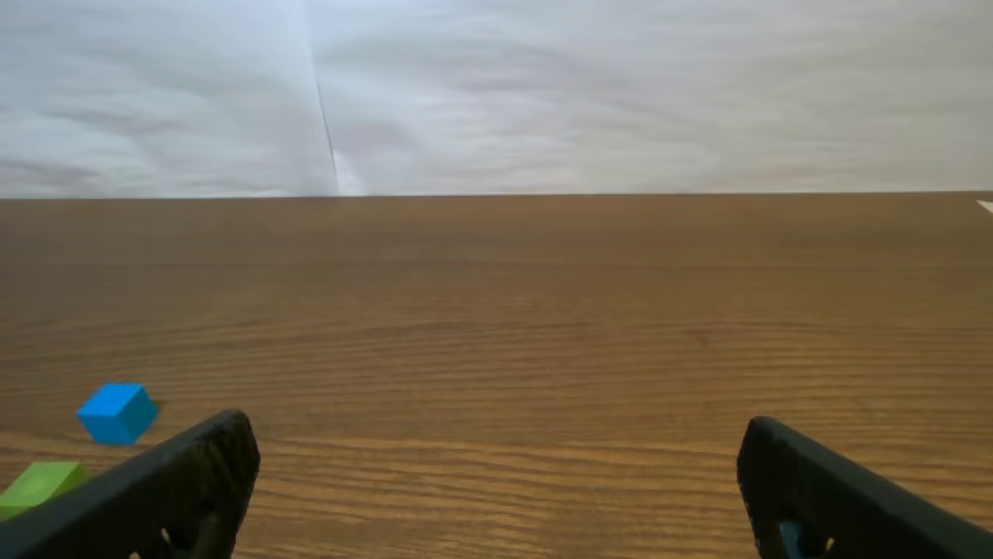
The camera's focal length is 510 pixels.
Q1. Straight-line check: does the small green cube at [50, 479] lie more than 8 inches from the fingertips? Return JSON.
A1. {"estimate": true}

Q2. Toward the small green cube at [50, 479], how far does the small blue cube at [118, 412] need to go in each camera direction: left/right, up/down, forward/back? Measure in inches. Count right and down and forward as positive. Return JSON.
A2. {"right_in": -0.1, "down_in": 0.9, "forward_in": -1.7}

